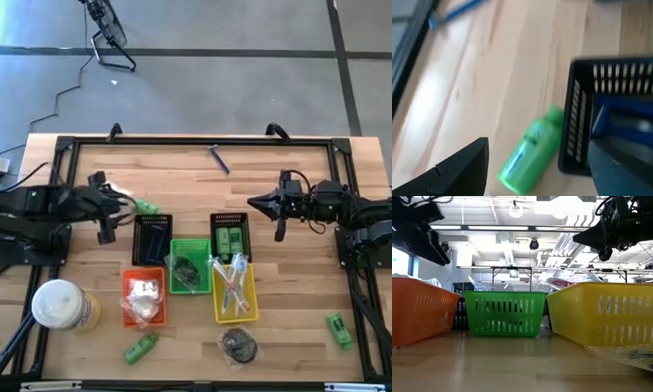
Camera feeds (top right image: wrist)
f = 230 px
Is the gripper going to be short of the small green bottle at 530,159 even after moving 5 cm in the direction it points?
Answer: Yep.
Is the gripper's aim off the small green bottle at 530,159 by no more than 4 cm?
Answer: Nope.
